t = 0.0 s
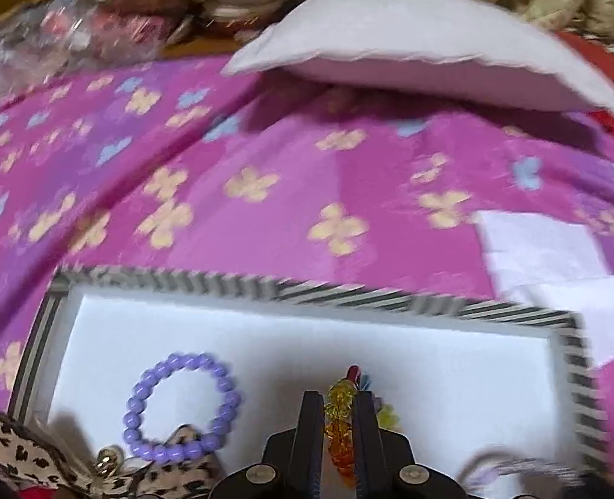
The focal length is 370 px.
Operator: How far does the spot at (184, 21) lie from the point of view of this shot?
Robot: 0.561 m
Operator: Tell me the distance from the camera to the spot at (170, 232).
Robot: 0.252 m
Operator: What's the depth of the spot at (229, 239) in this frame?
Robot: 0.255 m
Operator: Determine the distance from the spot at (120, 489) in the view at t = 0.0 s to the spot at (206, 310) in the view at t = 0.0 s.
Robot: 0.117 m
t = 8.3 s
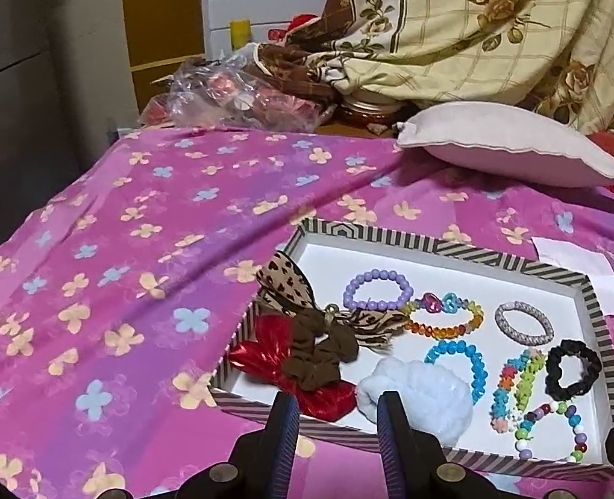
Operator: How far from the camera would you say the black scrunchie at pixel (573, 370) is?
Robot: 0.269 m
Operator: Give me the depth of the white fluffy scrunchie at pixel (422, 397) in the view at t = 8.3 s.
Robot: 0.226 m
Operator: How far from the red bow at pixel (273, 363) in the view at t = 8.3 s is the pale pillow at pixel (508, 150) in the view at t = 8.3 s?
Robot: 0.431 m
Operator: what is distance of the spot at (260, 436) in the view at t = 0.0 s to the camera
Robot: 0.175 m
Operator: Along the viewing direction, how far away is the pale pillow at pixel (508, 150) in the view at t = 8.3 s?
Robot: 0.462 m
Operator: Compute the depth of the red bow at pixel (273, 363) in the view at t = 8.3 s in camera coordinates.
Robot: 0.277 m
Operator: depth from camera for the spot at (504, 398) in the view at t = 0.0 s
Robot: 0.185 m
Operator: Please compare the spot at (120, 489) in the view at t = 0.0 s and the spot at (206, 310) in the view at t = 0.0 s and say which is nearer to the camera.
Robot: The spot at (120, 489) in the view at t = 0.0 s
